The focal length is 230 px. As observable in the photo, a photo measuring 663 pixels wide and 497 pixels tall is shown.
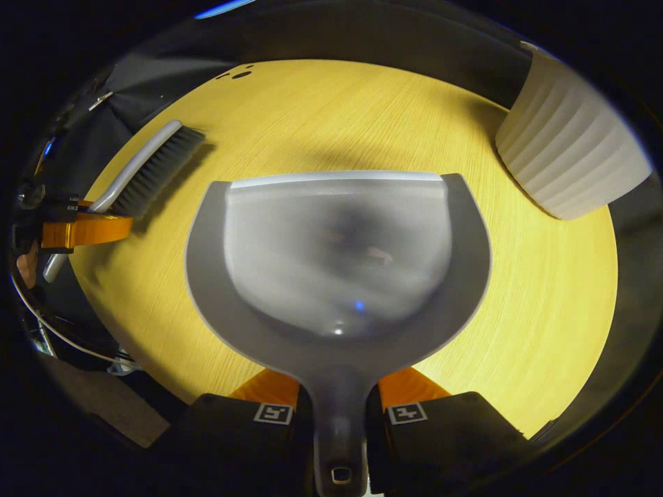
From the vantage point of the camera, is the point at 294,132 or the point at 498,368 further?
the point at 294,132

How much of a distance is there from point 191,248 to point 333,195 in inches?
4.64

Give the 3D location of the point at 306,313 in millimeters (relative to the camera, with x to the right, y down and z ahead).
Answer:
(-19, 54, 155)

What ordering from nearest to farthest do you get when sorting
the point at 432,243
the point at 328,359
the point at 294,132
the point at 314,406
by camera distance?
the point at 314,406 < the point at 328,359 < the point at 432,243 < the point at 294,132

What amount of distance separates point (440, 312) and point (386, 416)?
0.091 metres

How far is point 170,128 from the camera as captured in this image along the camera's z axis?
0.163 metres

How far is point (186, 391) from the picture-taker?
0.147 metres

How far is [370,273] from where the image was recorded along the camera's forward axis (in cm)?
16.4

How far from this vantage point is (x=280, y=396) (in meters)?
0.080

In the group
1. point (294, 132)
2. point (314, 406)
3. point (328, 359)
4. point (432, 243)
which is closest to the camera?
point (314, 406)

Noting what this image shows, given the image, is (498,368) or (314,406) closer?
(314,406)

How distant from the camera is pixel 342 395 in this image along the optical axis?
84 mm

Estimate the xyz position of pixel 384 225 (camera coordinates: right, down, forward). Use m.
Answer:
(0.042, -0.021, 0.170)

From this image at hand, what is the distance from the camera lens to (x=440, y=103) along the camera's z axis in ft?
0.878

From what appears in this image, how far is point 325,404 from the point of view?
0.078 m

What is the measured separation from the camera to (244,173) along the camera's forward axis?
223 mm

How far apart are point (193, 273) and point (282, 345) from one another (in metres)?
0.081

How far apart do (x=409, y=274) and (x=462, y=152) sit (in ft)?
0.681

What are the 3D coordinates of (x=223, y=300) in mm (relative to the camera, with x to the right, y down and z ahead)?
(-76, 41, 138)

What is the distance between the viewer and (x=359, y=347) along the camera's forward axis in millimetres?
133

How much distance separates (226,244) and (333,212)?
0.093m

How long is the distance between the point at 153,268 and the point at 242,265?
0.448 feet

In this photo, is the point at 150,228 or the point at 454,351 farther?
the point at 150,228
